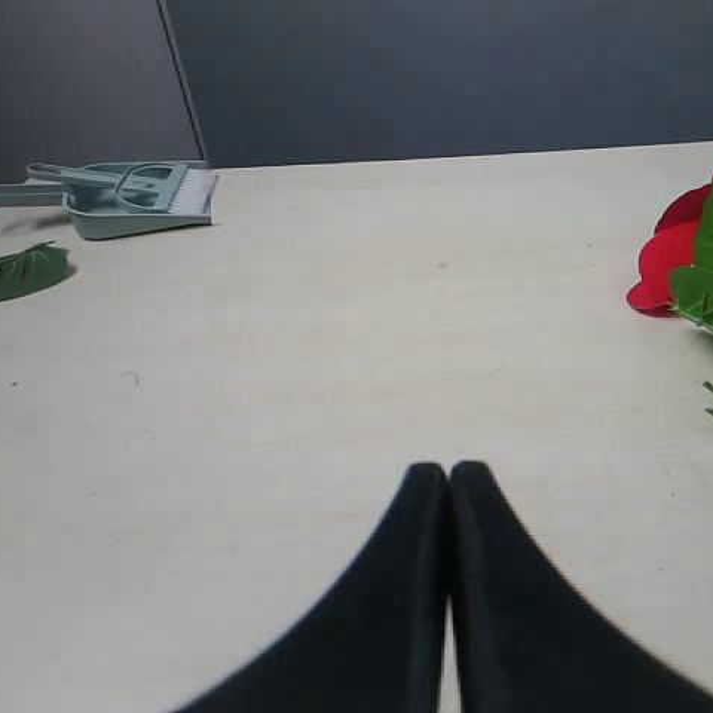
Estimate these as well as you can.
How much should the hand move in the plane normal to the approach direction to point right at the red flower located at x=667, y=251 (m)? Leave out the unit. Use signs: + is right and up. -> [0.136, -0.042]
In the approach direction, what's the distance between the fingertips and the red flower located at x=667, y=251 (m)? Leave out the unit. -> 0.326
